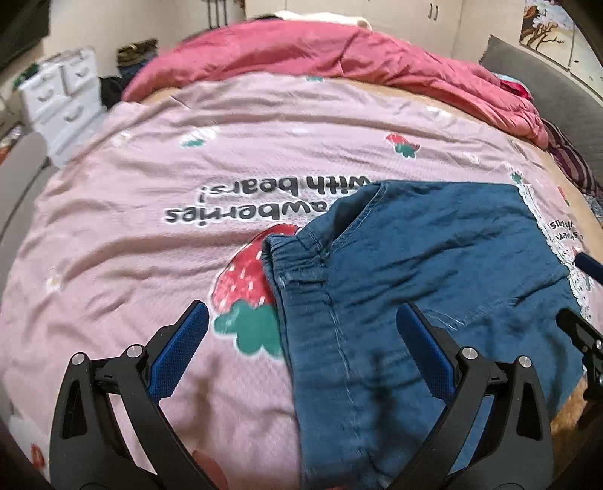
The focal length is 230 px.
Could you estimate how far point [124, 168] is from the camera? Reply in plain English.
From where the picture was taken, point [124, 168] is about 23.3 cm away.
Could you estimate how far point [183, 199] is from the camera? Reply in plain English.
From where the picture was taken, point [183, 199] is about 21.5 cm away.
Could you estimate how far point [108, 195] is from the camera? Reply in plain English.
From where the picture was taken, point [108, 195] is about 20.6 cm away.
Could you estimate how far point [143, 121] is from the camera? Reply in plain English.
From where the picture was taken, point [143, 121] is about 29.5 cm away.
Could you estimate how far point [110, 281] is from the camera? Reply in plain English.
From where the picture was taken, point [110, 281] is about 15.9 cm away.
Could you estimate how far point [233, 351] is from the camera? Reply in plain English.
From where the picture was taken, point [233, 351] is about 14.0 cm away.
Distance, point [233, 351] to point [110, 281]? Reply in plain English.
The distance from point [233, 351] to point [110, 281] is 13.8 cm.
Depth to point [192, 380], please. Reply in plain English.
Point [192, 380] lies at roughly 12.2 cm from the camera.
